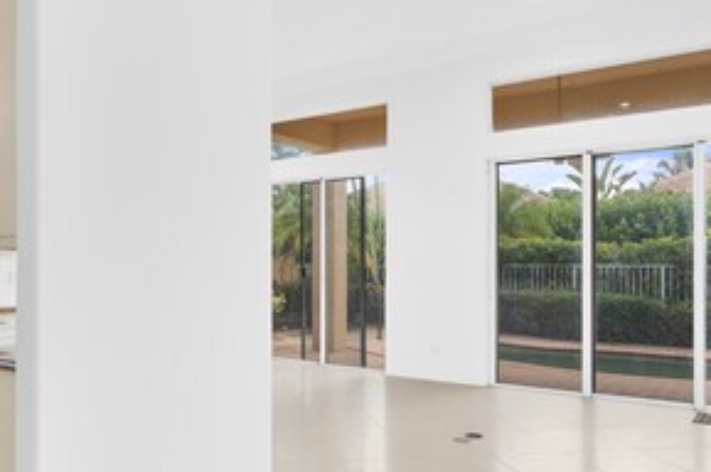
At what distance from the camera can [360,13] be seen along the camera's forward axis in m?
6.17

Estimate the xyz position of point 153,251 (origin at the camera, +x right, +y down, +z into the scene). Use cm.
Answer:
(-82, 7, 259)

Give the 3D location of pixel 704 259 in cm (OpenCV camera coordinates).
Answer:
(293, 22, 598)

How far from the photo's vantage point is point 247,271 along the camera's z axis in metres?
3.10

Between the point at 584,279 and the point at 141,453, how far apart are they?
199 inches

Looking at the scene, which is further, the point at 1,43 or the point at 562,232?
the point at 562,232

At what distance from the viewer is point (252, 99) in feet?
10.4

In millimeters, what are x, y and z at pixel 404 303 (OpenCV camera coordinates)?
(507, 770, 7429)

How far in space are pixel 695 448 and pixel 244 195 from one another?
12.0ft

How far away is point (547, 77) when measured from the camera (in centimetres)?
684

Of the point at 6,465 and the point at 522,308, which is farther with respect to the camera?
the point at 522,308

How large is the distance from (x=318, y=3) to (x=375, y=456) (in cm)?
384

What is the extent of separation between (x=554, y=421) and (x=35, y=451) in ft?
14.2

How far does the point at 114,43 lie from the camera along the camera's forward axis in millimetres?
2452

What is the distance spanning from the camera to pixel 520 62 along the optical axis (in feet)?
22.5

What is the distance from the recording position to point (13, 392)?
230 centimetres

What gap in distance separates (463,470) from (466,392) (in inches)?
101

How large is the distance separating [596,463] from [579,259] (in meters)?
2.68

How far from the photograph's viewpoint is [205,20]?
2.91 metres

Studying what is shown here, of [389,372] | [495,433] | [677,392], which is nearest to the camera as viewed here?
[495,433]

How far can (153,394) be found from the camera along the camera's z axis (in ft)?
8.38

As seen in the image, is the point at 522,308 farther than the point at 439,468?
Yes

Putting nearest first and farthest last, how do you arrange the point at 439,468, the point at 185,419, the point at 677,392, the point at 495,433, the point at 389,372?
the point at 185,419 < the point at 439,468 < the point at 495,433 < the point at 677,392 < the point at 389,372
